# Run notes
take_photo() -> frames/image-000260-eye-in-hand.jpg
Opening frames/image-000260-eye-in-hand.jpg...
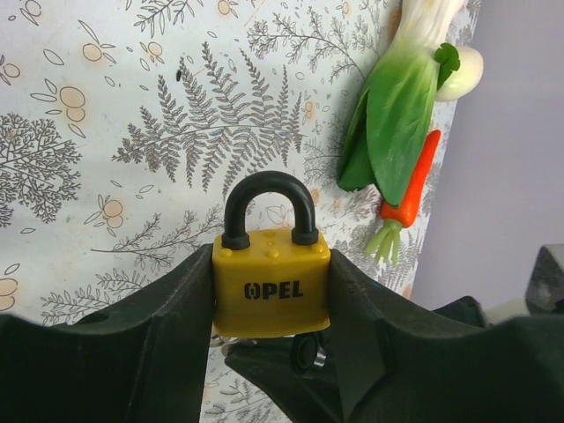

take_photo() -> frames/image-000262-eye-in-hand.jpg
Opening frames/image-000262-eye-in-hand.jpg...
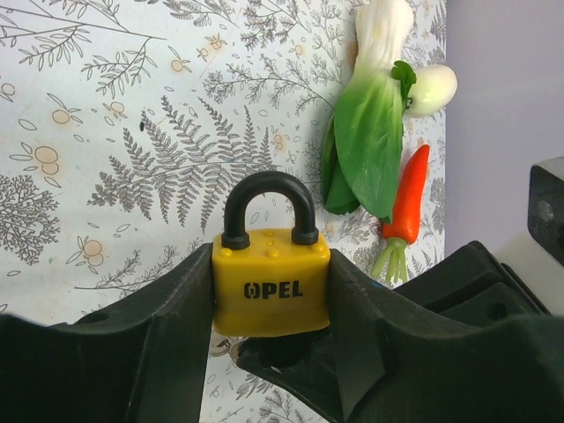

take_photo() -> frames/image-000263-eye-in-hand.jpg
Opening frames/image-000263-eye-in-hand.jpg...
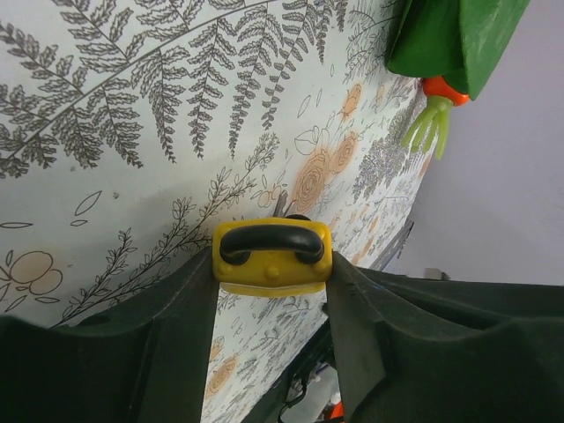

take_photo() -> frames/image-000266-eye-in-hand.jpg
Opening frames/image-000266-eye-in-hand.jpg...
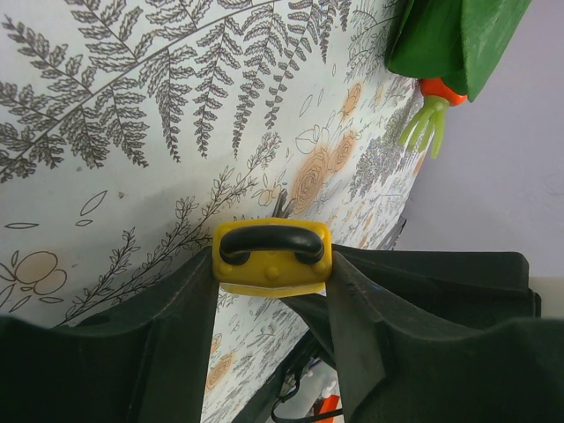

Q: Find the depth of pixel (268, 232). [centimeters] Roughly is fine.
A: 11 centimetres
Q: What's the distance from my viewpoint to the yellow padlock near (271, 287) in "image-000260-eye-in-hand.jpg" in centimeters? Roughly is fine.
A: 12 centimetres
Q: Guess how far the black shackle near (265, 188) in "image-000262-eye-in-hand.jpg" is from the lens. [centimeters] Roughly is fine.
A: 12 centimetres
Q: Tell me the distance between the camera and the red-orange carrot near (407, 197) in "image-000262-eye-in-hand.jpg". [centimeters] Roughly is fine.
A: 41 centimetres
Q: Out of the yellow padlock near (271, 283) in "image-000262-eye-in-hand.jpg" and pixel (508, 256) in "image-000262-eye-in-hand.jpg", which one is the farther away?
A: Pixel (508, 256) in "image-000262-eye-in-hand.jpg"
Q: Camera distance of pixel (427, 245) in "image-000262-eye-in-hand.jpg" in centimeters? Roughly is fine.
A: 52 centimetres
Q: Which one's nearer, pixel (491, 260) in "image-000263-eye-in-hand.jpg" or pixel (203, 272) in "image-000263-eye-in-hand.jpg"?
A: Pixel (203, 272) in "image-000263-eye-in-hand.jpg"
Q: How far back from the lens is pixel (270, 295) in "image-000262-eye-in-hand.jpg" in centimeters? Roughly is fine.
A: 13 centimetres
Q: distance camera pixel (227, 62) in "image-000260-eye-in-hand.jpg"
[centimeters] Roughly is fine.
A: 22 centimetres
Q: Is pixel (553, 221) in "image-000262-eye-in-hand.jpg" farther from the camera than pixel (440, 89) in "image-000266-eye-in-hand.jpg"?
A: No
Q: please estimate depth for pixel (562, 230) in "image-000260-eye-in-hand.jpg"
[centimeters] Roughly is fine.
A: 49 centimetres
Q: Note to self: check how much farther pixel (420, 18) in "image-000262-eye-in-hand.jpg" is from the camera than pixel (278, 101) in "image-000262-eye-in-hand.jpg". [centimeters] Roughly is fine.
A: 19 centimetres
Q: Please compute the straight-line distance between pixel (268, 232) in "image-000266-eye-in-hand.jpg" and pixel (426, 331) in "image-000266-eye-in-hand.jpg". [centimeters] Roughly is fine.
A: 6 centimetres
